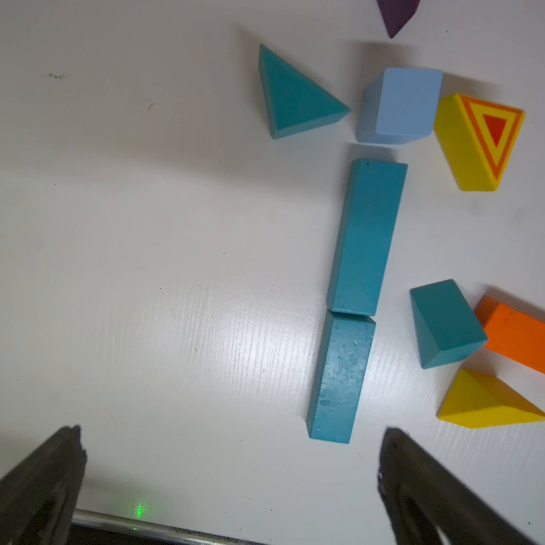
Ignore everything else; how wide is the small yellow block seen at (481, 403)? (Unit: mm)
Answer: roughly 28 millimetres
Which is closest to the camera between the pale blue cube seen at (399, 103) and the small yellow block seen at (481, 403)?
Answer: The pale blue cube sits closer.
How far is it from the small yellow block seen at (481, 403) over to the pale blue cube seen at (399, 103)? (Unit: mm)
Answer: About 181 millimetres apart.
